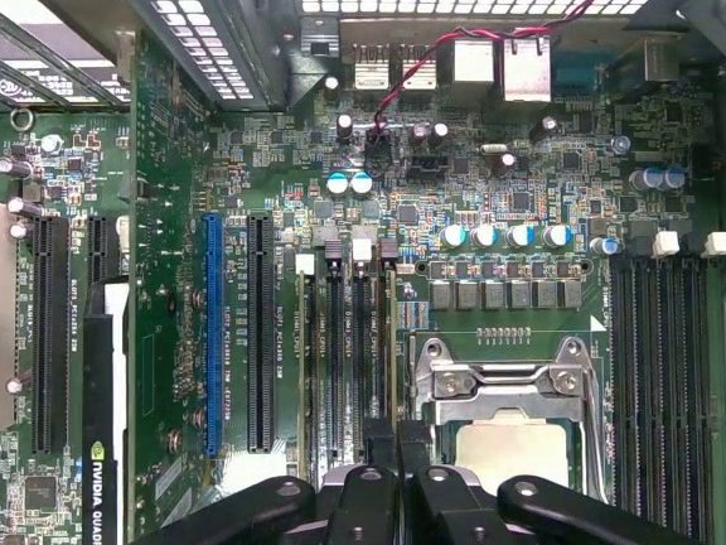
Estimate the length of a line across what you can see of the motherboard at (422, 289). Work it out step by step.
Real size ~ 28.4 cm
Edges: (1, 291), (720, 288)
Apparent size = sqrt((720 - 1)**2 + (291 - 288)**2) = 719 px
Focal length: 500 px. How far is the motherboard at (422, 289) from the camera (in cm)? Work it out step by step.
Depth = focal length * real size / apparent size = 500 * 28.4 / 719 = 19.7 cm
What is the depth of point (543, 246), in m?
0.201
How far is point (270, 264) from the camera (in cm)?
19.6
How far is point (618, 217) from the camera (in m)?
0.202
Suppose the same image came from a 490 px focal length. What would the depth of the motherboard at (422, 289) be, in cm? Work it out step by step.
Depth = focal length * real size / apparent size = 490 * 28.4 / 719 = 19.4 cm
